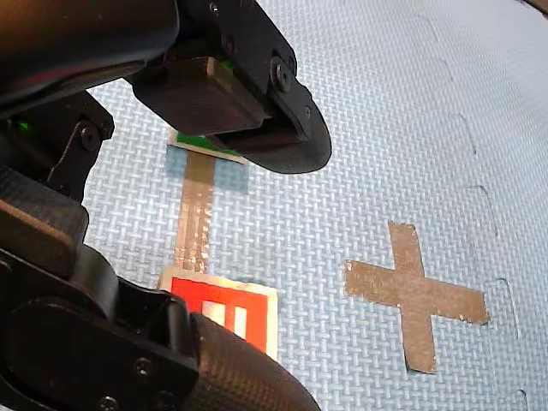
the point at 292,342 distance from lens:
19 cm
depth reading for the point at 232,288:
16 cm
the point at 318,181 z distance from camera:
24 cm
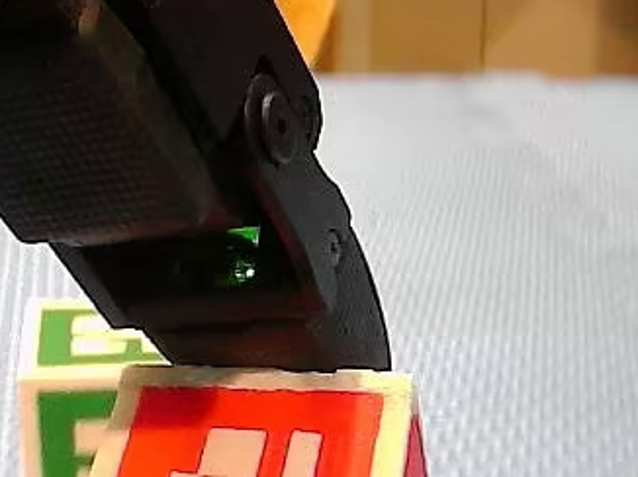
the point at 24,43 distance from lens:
11 cm
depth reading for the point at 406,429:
14 cm
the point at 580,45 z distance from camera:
250 cm
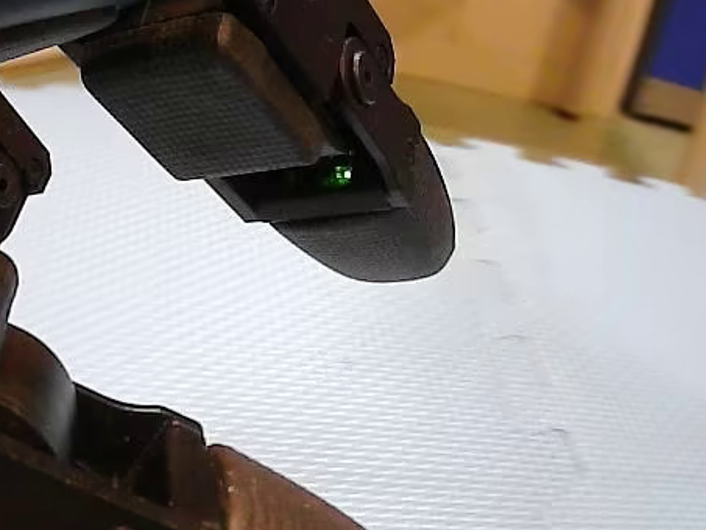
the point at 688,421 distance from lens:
36 cm
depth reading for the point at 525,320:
39 cm
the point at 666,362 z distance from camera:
39 cm
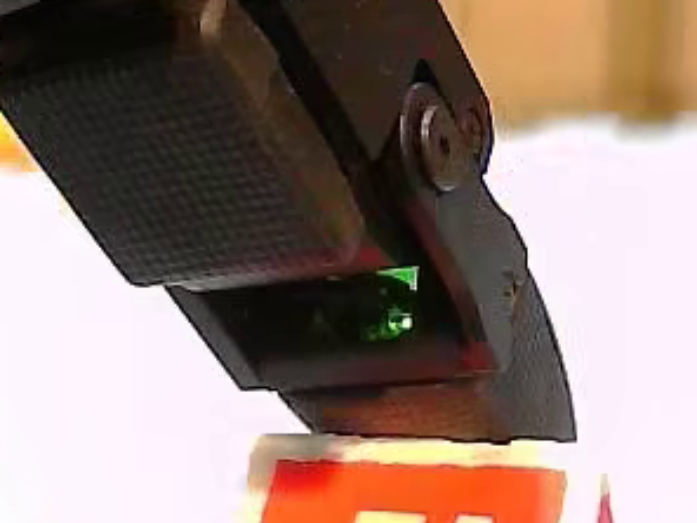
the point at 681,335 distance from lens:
42 cm
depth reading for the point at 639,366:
40 cm
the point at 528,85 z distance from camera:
255 cm
